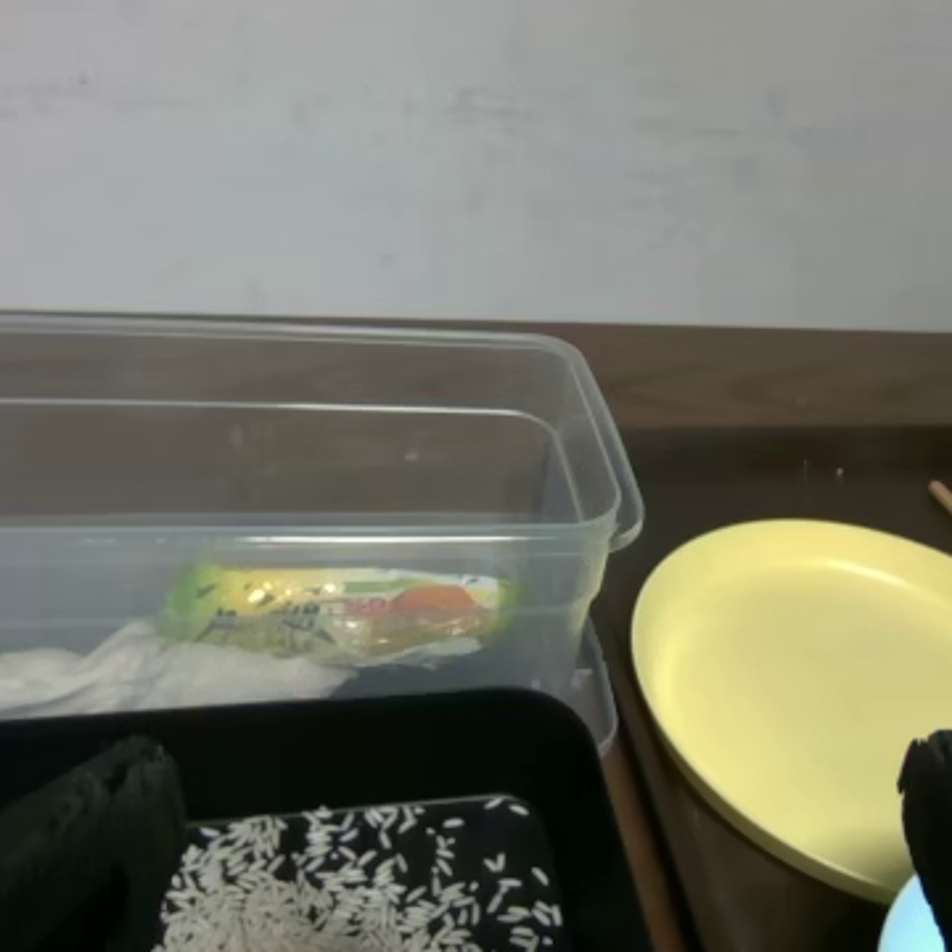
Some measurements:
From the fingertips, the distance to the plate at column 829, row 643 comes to 11 inches.
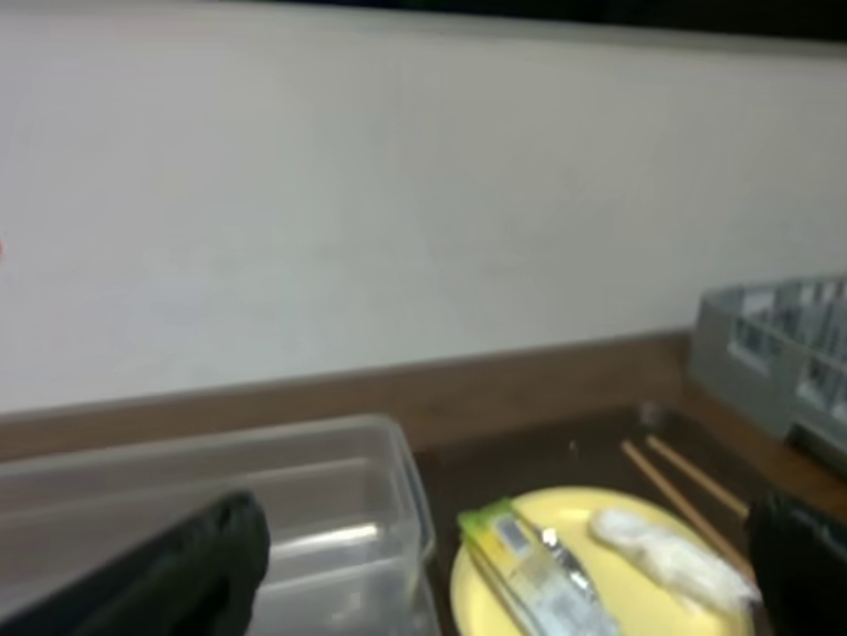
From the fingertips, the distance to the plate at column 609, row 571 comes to 14 inches.
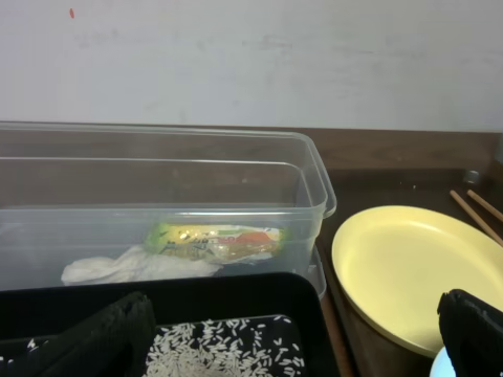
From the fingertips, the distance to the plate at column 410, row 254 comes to 11 inches.
